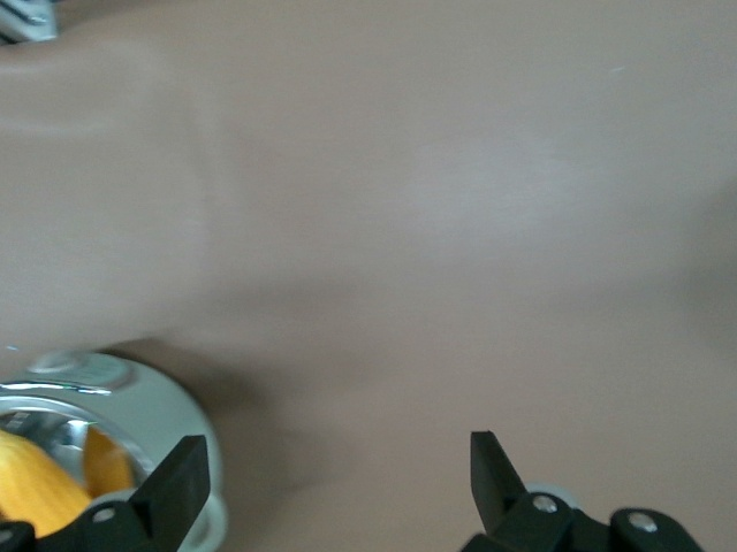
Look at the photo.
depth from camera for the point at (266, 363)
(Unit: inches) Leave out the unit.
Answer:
19.0
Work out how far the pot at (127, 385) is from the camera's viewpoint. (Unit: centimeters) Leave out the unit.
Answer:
41.0
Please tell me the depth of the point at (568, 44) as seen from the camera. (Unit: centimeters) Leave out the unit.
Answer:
45.6
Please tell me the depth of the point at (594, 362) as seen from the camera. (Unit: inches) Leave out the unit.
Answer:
19.0
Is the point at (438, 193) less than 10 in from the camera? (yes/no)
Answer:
no
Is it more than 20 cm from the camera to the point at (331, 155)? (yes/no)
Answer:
yes
